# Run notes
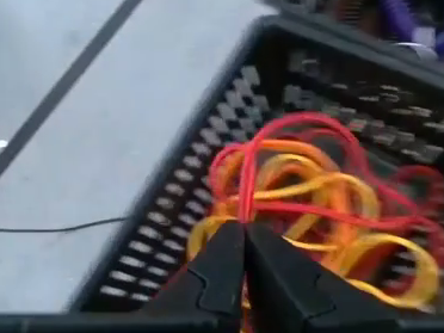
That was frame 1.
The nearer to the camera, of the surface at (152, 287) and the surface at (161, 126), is the surface at (152, 287).
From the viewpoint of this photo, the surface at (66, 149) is 4.4ft away.
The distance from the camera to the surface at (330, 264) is 0.5ft.
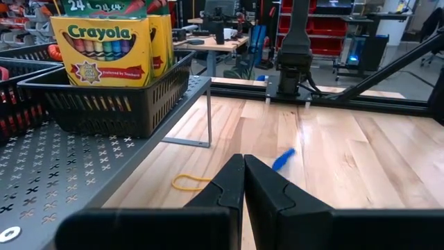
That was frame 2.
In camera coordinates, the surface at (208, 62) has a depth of 7.2ft.
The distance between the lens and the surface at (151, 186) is 1.1ft.
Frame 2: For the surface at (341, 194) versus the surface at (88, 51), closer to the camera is the surface at (88, 51).
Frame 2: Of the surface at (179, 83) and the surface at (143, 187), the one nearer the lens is the surface at (179, 83).
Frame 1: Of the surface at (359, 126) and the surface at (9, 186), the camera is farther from the surface at (9, 186).
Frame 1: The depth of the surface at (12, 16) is 5.3ft.
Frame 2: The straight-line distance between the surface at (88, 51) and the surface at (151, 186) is 0.7ft.
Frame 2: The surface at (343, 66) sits 11.4ft from the camera.
